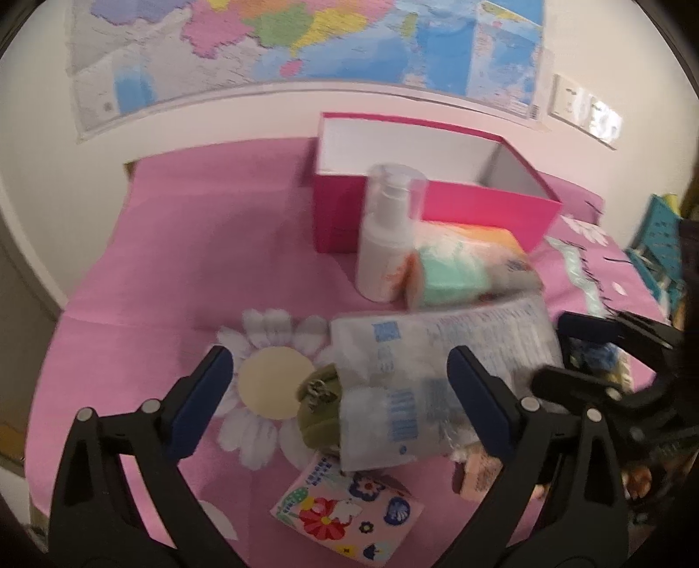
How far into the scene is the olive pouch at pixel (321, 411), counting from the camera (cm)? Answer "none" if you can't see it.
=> 12.3 cm
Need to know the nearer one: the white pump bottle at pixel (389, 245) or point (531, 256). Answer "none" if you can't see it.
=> the white pump bottle at pixel (389, 245)
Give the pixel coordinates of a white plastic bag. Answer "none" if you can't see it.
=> (437, 376)
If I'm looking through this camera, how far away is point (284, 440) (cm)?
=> 15.3 cm
